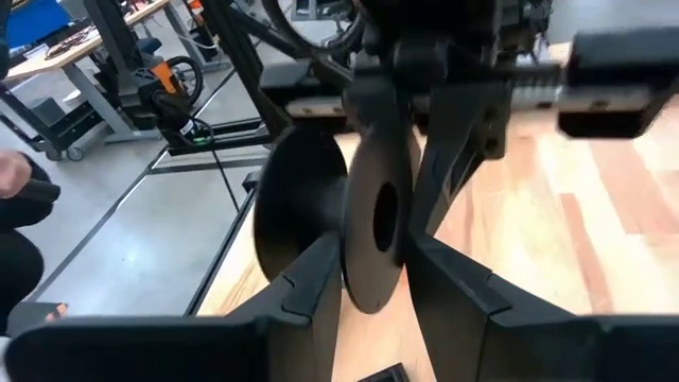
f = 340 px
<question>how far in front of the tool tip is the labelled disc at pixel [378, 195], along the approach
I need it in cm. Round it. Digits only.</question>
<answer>2</answer>
